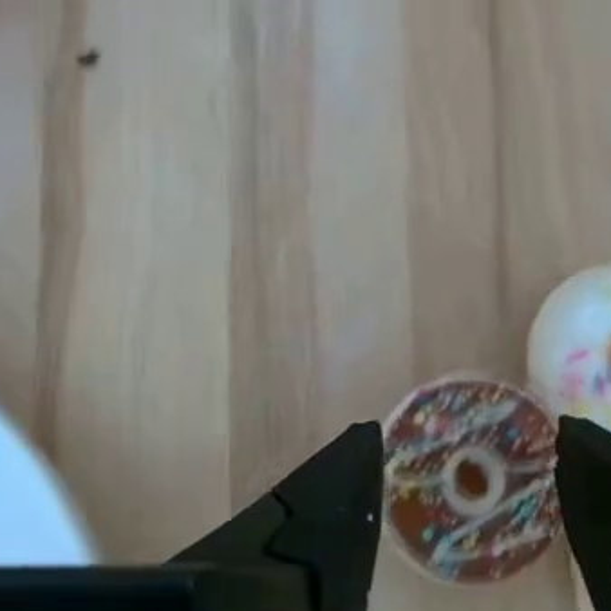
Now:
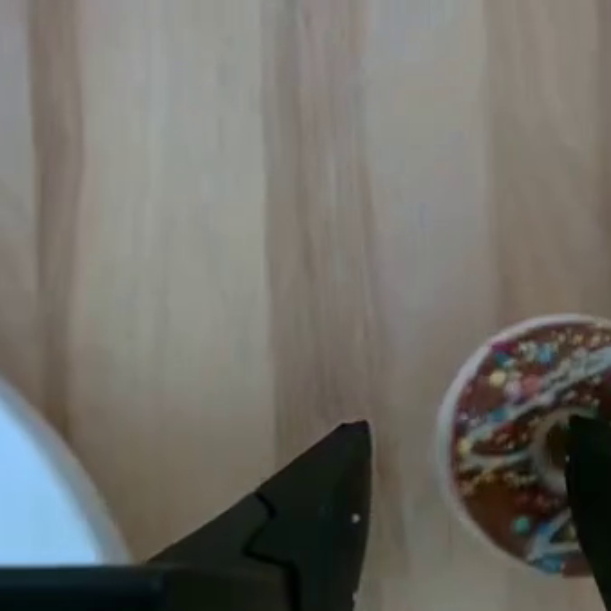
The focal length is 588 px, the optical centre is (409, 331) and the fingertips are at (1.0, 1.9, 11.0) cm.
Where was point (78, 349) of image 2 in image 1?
[70, 390]
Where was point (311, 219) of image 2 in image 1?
[265, 288]
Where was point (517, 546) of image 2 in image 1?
[428, 553]
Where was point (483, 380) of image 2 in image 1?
[408, 419]
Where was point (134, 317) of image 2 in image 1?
[117, 366]
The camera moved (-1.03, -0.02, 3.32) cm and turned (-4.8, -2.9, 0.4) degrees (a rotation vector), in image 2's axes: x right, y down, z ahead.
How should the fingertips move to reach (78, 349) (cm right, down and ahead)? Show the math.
In image 1: (70, 390)
Lens distortion: small
With the camera's turn undone = (70, 390) rotated by (4.8, 2.9, -0.4) degrees = (110, 342)
Parallax in x = 110 - 78 = 32 px
Pixels from centre = 110 - 409 = -299 px
Depth = (focal length * move right - pixels from centre * move ahead) / parallax = (588 * (-1.03) - (-299) * 3.32) / 32 = (-605.64 - (-992.68)) / 32 = 387.04 / 32 = 12.1 cm
Right of the camera = (x - centre x) * depth / focal length = (78 - 409) * 12.1 / 588 = -6.8 cm
Down from the camera = (y - centre y) * depth / focal length = (349 - 331) * 12.1 / 588 = 0.4 cm
Offset = (right, down, depth) - fingertips = (-6.8, 0.4, 12.1) - (1.0, 1.9, 11.0) = (-7.8, -1.5, 1.1) cm
If I closed now, would that point be between the fingertips? no
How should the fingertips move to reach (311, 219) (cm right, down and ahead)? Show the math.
In image 1: (265, 288)
Lens distortion: small
With the camera's turn undone = (265, 288) rotated by (4.8, 2.9, -0.4) degrees = (295, 240)
Parallax in y = 240 - 219 = 21 px
Pixels from centre = 240 - 331 = -91 px
Depth = (focal length * move down - pixels from centre * move ahead) / parallax = (588 * (-0.02) - (-91) * 3.32) / 21 = (-11.76 - (-302.12)) / 21 = 290.36 / 21 = 13.8 cm
Right of the camera = (x - centre x) * depth / focal length = (311 - 409) * 13.8 / 588 = -2.3 cm
Down from the camera = (y - centre y) * depth / focal length = (219 - 331) * 13.8 / 588 = -2.6 cm
Offset = (right, down, depth) - fingertips = (-2.3, -2.6, 13.8) - (1.0, 1.9, 11.0) = (-3.3, -4.5, 2.8) cm
If I closed now, would that point be between the fingertips? no
